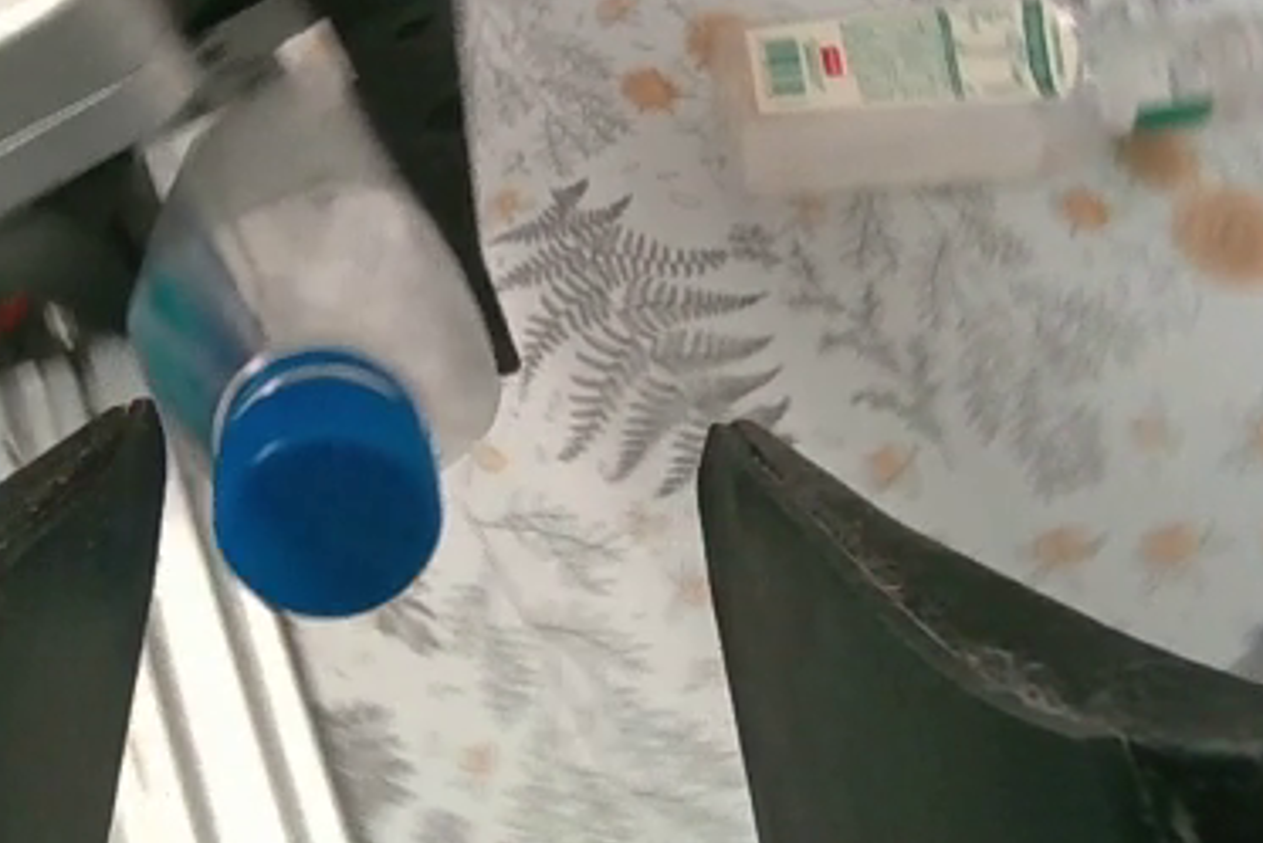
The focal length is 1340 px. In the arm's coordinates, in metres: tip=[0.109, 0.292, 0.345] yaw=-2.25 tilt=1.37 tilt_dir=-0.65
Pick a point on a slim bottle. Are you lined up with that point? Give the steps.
Slim bottle: at (309, 330)
Going straight down, the gripper lands at: (469, 529)
Offset right in the picture ≈ -0.024 m
Offset up in the picture ≈ 0.032 m
Picture right, in the arm's axes = (cos(yaw), sin(yaw)) = (cos(-2.25), sin(-2.25)) = (-0.628, -0.778)
Picture up, in the arm's axes = (-sin(yaw), cos(yaw)) = (0.778, -0.628)
Move = offset right × picture right + offset up × picture up = -0.024 × (-0.628, -0.778) + 0.032 × (0.778, -0.628) = (0.040, -0.001) m
New position = tip + move = (0.109, 0.292) + (0.040, -0.001) = (0.149, 0.291) m
Length of the move = √(0.040² + (-0.001)²) = 0.040 m
Lined up (within 0.02 m)? 0.040 ≥ 0.02, so no
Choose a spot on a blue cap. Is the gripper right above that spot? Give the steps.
Blue cap: at (323, 448)
Going straight down, the gripper lands at: (469, 529)
Offset right in the picture ≈ -0.017 m
Offset up in the picture ≈ 0.007 m
Picture right, in the arm's axes = (cos(yaw), sin(yaw)) = (cos(-2.25), sin(-2.25)) = (-0.628, -0.778)
Picture up, in the arm's axes = (-sin(yaw), cos(yaw)) = (0.778, -0.628)
Move = offset right × picture right + offset up × picture up = -0.017 × (-0.628, -0.778) + 0.007 × (0.778, -0.628) = (0.016, 0.009) m
New position = tip + move = (0.109, 0.292) + (0.016, 0.009) = (0.125, 0.301) m
Length of the move = √(0.016² + 0.009²) = 0.018 m
Lined up (within 0.02 m)? 0.018 < 0.02, so yes
